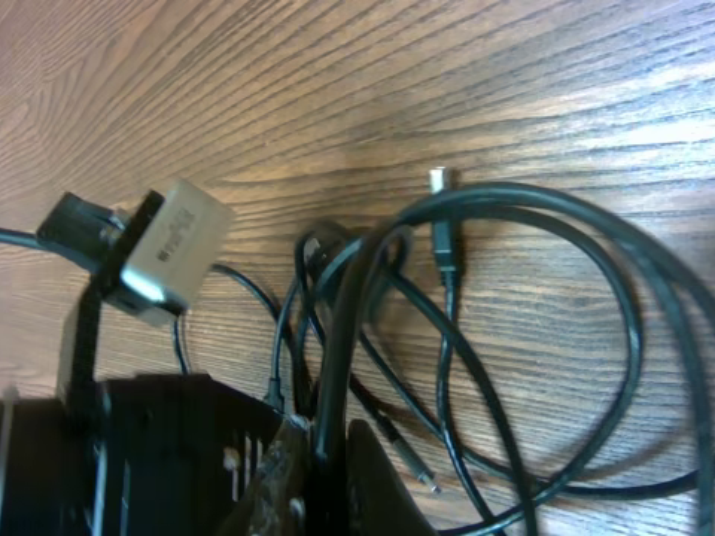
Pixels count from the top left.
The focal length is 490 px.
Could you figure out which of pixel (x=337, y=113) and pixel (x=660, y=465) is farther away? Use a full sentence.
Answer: Of pixel (x=337, y=113) and pixel (x=660, y=465), the one sitting further away is pixel (x=337, y=113).
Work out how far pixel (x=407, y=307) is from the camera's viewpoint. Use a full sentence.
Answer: The depth of pixel (x=407, y=307) is 22.5 centimeters.
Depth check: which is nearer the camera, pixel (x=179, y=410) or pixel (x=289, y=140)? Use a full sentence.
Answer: Of pixel (x=179, y=410) and pixel (x=289, y=140), the shallower in depth is pixel (x=179, y=410).
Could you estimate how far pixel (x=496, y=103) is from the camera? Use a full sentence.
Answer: Pixel (x=496, y=103) is at a depth of 18.7 centimeters.
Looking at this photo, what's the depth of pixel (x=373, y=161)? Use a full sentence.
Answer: Pixel (x=373, y=161) lies at roughly 22.6 centimeters from the camera.
